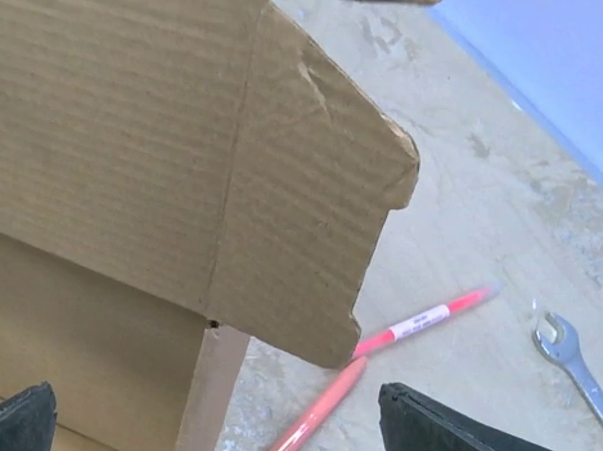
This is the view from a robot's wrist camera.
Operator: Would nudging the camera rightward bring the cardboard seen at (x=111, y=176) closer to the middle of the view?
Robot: No
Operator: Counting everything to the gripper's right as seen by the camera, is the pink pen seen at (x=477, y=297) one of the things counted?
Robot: Yes
